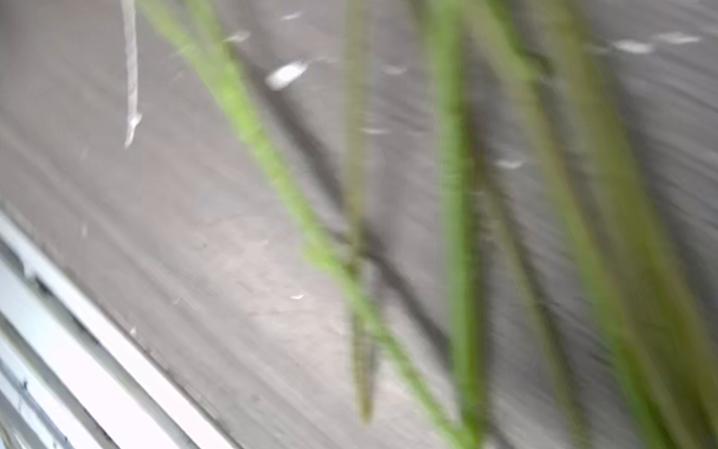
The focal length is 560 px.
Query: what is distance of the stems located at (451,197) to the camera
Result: around 17.8 cm
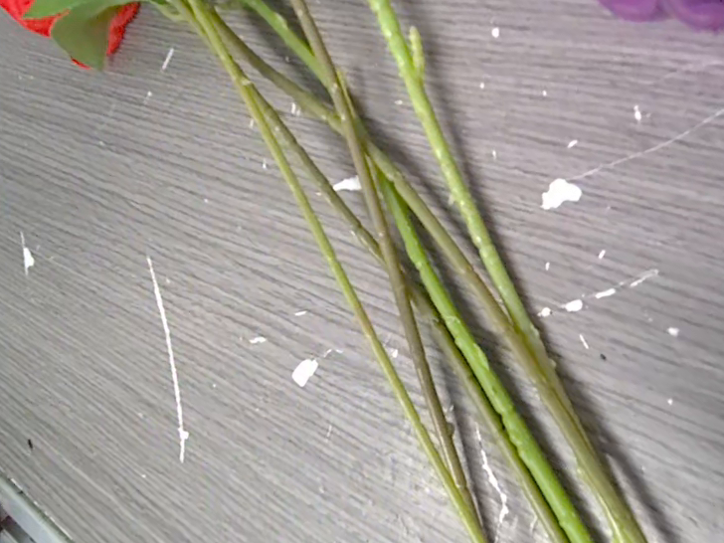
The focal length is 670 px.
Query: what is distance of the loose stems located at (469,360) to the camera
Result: around 18.6 cm
